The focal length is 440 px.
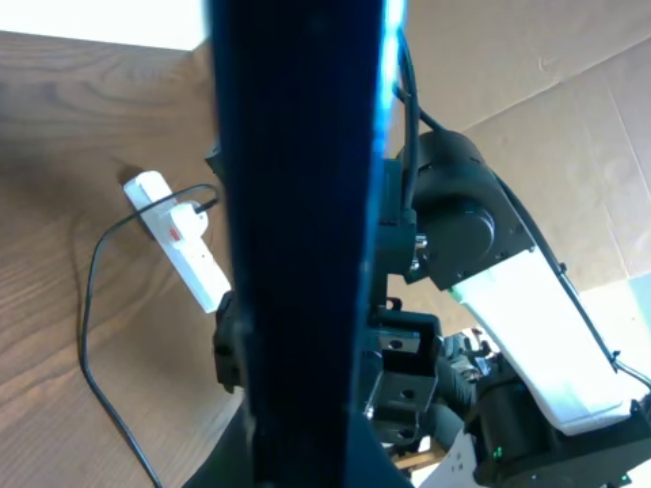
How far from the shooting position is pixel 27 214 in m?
0.410

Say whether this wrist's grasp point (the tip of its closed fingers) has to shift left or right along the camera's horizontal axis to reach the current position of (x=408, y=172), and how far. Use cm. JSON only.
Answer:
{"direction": "right", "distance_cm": 4.8}

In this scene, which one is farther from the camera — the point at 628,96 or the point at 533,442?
the point at 628,96

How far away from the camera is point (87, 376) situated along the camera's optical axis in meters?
0.398

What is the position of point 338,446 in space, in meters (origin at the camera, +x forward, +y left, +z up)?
(0.061, -0.002, -0.028)

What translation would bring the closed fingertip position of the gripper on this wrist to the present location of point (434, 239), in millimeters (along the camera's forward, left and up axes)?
(137, -62, 36)

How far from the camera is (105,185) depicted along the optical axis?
0.523 m

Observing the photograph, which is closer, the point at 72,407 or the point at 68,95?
the point at 72,407

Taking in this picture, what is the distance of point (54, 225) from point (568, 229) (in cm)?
85.2

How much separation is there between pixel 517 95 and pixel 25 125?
761 millimetres

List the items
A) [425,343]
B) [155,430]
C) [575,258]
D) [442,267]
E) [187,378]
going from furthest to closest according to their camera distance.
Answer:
[575,258] → [187,378] → [155,430] → [442,267] → [425,343]

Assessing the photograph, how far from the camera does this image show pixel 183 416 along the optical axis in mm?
486

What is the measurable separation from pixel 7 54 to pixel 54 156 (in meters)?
0.125

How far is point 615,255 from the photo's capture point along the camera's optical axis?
2.803 ft

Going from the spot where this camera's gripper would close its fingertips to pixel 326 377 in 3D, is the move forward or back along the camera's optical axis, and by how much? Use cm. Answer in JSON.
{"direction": "back", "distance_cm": 4.0}

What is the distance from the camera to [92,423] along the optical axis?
38.4cm

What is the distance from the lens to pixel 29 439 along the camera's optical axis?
0.331 meters

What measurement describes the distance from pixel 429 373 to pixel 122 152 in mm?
529

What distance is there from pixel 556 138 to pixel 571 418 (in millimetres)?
633

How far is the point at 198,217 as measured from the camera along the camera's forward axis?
0.570m

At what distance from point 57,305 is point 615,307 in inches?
154.36

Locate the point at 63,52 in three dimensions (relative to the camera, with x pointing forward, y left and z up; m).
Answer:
(0.550, 0.340, 0.249)

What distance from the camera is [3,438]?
1.035 ft

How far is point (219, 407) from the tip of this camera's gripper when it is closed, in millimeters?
499

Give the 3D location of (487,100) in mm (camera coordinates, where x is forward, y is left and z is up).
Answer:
(814, -293, 260)

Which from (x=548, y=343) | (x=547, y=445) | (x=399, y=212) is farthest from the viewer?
(x=547, y=445)
